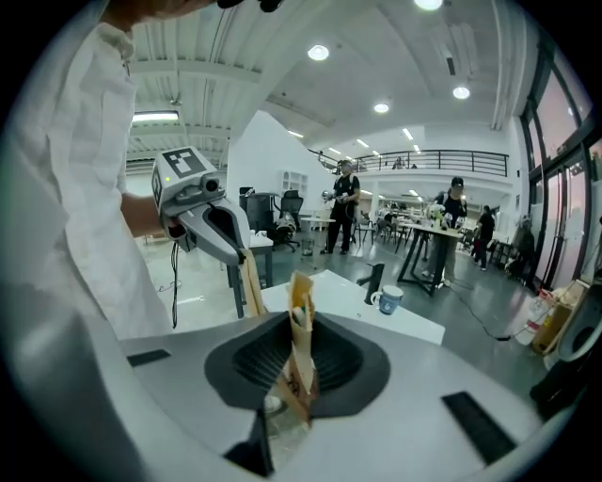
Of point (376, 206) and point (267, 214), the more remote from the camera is point (376, 206).
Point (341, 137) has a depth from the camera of 6.2 metres.
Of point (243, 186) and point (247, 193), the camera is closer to point (247, 193).
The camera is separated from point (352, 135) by 5.7 metres.
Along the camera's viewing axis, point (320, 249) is 3.0 metres out.
